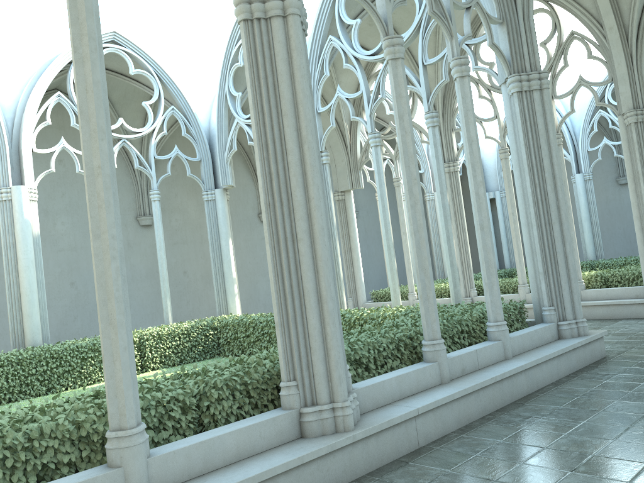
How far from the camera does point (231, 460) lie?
158 inches

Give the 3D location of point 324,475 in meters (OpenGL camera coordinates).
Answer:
(0.02, -1.75, -4.17)

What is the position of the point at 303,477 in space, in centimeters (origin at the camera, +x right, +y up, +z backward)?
(-13, -171, -405)

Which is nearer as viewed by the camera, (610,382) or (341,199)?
(610,382)

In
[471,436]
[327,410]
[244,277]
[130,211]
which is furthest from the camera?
[244,277]

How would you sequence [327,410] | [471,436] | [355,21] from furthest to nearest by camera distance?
1. [355,21]
2. [471,436]
3. [327,410]

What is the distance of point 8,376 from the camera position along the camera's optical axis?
974 cm

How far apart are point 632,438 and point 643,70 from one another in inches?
357

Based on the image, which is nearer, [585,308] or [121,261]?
[121,261]

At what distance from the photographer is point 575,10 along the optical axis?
11.3 metres

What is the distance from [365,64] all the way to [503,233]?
32.4 feet

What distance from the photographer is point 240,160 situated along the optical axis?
2002 cm

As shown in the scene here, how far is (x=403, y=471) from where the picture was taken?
441cm

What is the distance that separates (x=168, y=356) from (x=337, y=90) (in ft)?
21.2

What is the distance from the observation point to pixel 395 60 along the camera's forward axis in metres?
5.98

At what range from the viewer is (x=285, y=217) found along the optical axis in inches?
180

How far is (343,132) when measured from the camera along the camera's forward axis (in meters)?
16.8

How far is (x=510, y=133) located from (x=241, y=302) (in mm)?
12997

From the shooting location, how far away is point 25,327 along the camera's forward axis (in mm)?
10711

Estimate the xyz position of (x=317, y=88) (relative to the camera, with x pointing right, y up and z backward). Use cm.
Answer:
(-8, 304, -1111)

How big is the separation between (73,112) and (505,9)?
29.6 feet

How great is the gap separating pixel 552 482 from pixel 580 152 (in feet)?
61.2

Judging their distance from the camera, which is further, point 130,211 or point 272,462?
point 130,211
